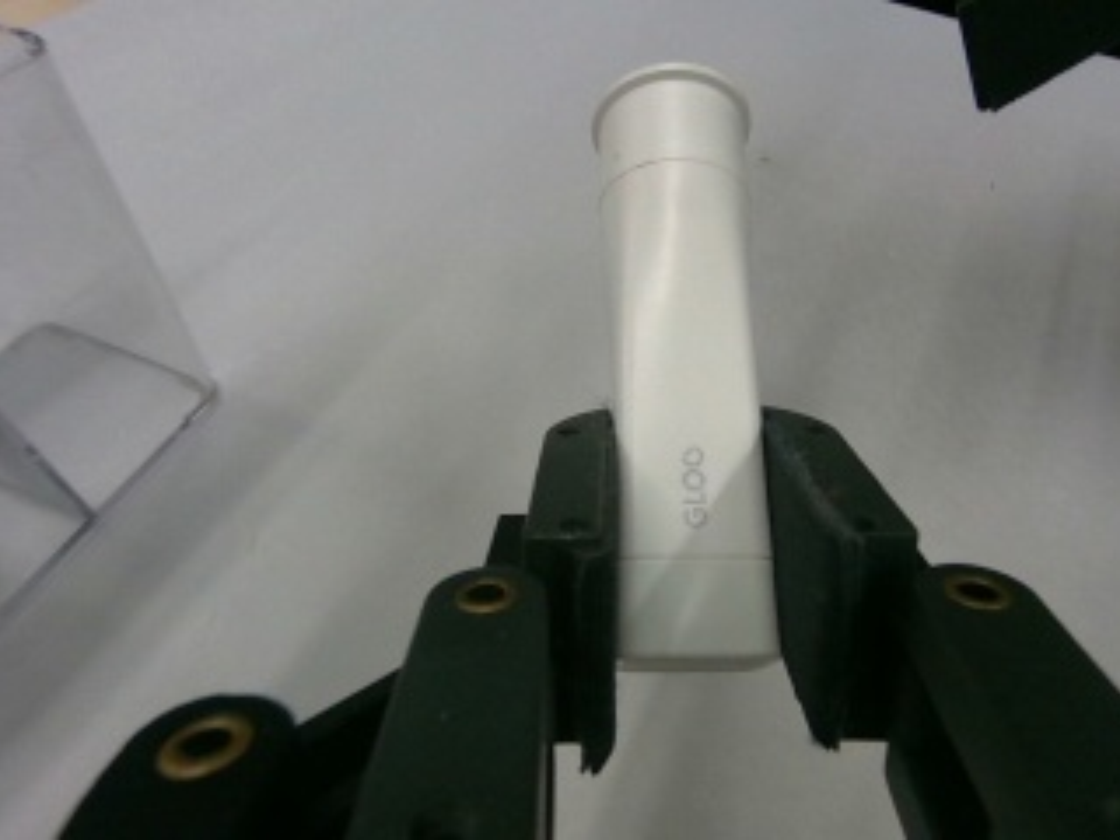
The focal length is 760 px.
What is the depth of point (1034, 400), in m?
0.21
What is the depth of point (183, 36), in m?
0.30
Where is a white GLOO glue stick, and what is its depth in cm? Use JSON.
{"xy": [698, 614], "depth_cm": 7.8}
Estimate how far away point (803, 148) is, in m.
0.28
